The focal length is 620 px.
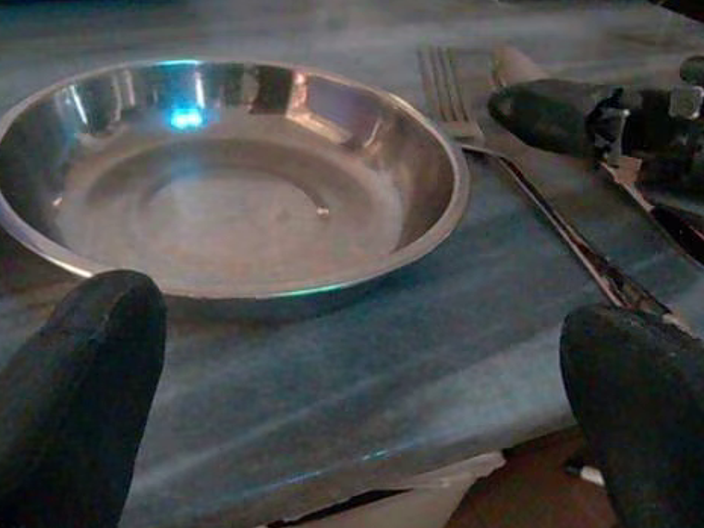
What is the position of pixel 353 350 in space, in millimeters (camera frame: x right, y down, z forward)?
(0, 25, 177)

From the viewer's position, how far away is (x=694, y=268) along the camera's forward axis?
0.230 metres

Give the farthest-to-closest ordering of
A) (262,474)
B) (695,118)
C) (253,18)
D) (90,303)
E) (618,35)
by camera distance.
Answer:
(618,35) > (253,18) > (695,118) > (262,474) > (90,303)

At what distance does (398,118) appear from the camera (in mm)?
247

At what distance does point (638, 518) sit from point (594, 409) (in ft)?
0.055

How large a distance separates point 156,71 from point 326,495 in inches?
7.10

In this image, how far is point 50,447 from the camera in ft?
0.197

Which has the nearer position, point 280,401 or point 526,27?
point 280,401

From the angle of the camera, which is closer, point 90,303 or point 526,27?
point 90,303

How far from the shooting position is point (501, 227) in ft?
0.773

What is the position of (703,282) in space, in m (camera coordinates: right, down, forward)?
(0.126, 0.007, 0.225)

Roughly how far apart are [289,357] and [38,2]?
1.074 ft

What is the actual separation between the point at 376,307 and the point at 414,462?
0.052m

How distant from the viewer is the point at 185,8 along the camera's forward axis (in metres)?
0.389

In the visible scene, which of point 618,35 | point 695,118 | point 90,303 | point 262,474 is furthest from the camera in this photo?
point 618,35

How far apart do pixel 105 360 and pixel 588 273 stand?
0.187m

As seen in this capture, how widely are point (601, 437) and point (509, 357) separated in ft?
0.310

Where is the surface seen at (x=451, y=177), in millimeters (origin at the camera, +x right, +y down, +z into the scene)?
(35, -30, 216)

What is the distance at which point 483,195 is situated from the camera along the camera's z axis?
9.85 inches

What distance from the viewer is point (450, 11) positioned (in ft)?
1.485

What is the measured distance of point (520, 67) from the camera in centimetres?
34.4

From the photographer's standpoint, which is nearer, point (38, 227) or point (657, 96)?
point (38, 227)

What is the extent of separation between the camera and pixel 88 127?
0.225m
